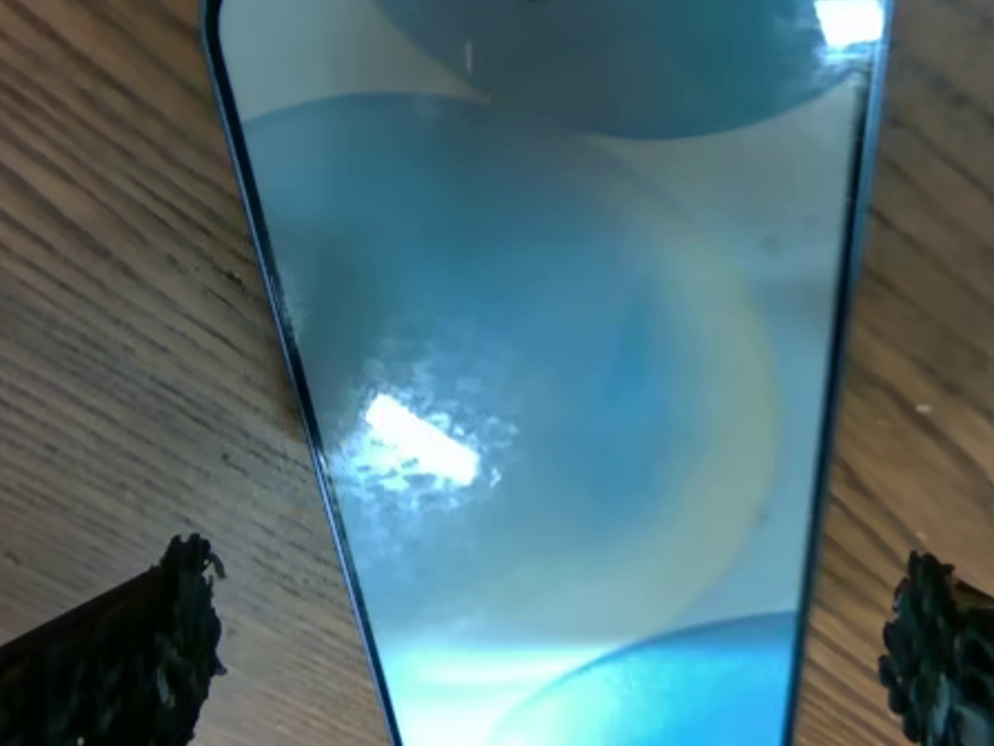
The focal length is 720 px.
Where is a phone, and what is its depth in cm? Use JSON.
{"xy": [553, 127], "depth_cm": 8.5}
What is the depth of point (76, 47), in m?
0.088
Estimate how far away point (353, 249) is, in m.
0.093
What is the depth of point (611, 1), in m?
0.078
